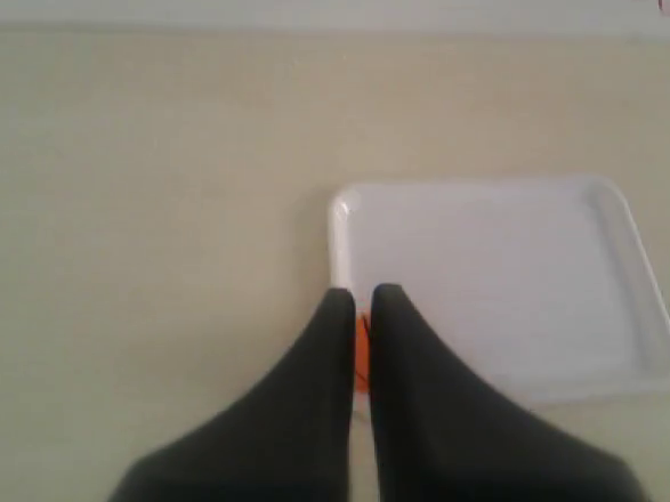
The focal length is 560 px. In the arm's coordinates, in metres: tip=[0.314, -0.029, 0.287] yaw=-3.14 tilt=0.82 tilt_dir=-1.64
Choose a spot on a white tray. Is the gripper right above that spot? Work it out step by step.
White tray: pixel (502, 285)
Where the gripper would land: (328, 445)
Offset right in the image ≈ 0.140 m
Offset up in the image ≈ 0.123 m
Image right, in the arm's axes = (cos(yaw), sin(yaw)) = (cos(-3.14), sin(-3.14)) = (-1.000, -0.002)
Image up, in the arm's axes = (-sin(yaw), cos(yaw)) = (0.002, -1.000)
Move = offset right · image right + offset up · image up = 0.140 · (-1.000, -0.002) + 0.123 · (0.002, -1.000) = (-0.140, -0.123) m
New position = tip + move = (0.314, -0.029) + (-0.140, -0.123) = (0.174, -0.152) m
Distance to move = √((-0.140)² + (-0.123)²) = 0.186 m
Lined up (within 0.02 m)? 0.186 ≥ 0.02, so no
